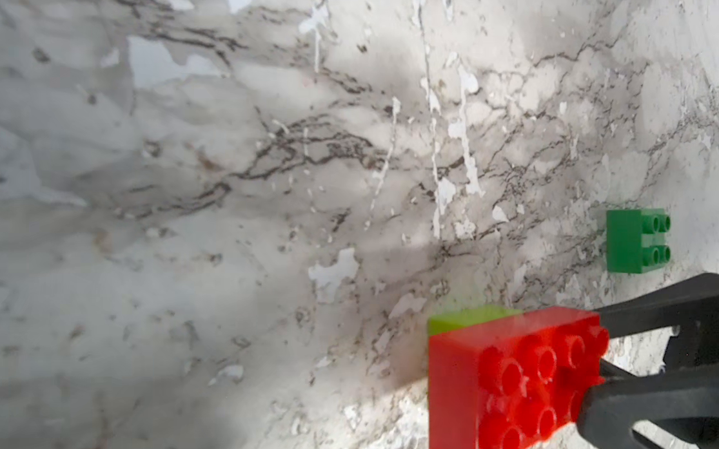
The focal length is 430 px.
1. How far away from the viewer does the point at (x=407, y=233) sit? Report lengths in cm. Round it.
14
2. Compute the depth of the point at (x=703, y=165) in camera coordinates. Report lengths in cm. Round it.
29
3. What distance is the point at (x=182, y=414) from the camera at? Report lengths in cm. Round it.
11
4. What's the depth to the point at (x=298, y=424)? Report lengths in cm. Round it.
12
